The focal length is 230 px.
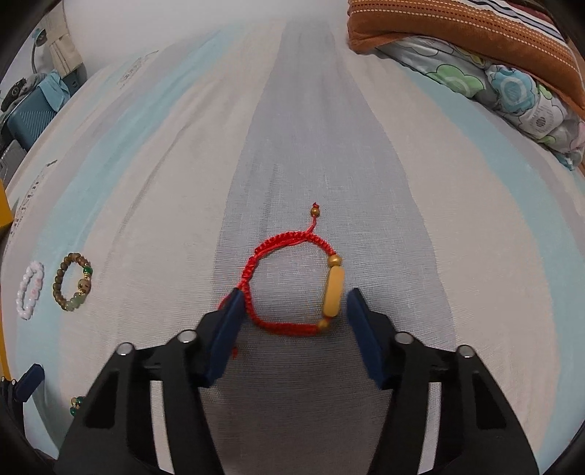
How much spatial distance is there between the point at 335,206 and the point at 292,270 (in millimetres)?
57

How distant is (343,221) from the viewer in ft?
0.49

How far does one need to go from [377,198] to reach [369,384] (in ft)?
0.41

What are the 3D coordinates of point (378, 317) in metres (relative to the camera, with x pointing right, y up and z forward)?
(0.034, -0.033, 0.087)

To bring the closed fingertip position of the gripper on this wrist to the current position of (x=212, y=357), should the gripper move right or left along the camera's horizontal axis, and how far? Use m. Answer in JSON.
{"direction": "left", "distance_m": 0.031}

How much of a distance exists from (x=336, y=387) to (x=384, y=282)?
0.217 feet

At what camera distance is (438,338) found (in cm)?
10.7

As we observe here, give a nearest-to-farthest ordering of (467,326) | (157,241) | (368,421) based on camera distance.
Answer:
(368,421) → (467,326) → (157,241)

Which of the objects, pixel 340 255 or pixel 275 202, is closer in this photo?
pixel 340 255

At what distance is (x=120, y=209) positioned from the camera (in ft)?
0.52

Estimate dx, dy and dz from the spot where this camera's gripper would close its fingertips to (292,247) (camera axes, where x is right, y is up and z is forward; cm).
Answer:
(-0.5, 3.1, 0.8)

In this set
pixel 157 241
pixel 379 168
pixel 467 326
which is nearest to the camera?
pixel 467 326

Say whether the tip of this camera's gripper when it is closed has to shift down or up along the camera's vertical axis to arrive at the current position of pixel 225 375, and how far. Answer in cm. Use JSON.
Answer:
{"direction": "down", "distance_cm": 3.5}

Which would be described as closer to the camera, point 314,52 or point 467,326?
point 467,326

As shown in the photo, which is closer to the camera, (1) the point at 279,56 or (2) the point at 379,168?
(2) the point at 379,168

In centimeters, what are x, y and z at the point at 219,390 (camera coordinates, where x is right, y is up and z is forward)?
(-4.2, -8.0, 9.3)

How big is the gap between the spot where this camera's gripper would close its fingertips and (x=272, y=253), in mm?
33

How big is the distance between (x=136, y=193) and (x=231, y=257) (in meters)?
0.13

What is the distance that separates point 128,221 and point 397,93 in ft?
1.30

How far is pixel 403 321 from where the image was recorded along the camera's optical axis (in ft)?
0.37

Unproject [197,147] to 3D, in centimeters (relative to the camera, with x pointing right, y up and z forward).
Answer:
(-10.2, 9.2, 19.8)

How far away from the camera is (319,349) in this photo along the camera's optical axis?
107 millimetres

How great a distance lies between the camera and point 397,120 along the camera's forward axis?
23.1cm

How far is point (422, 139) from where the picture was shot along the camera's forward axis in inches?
8.30

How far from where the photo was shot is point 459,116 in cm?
26.7

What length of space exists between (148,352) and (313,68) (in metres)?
0.45

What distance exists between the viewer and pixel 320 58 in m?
0.36
